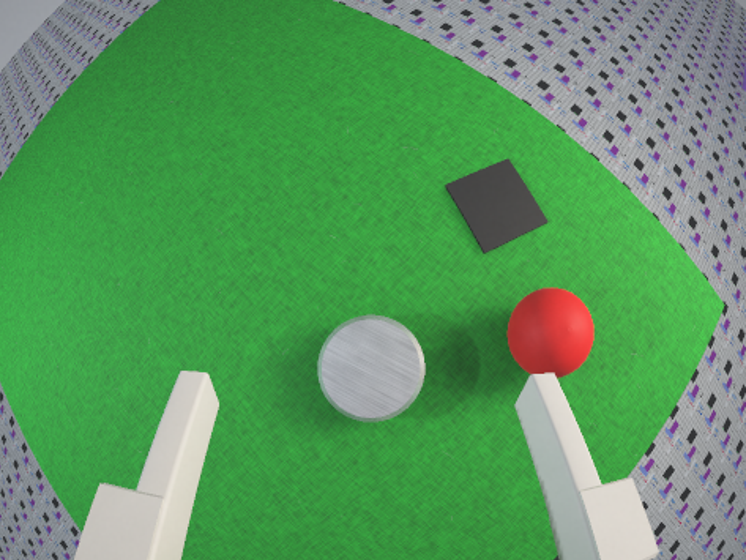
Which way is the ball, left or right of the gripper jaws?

Right, I think.

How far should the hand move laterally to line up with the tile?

Close to 5.1in right.

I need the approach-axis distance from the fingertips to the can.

Looks like 4.6in.

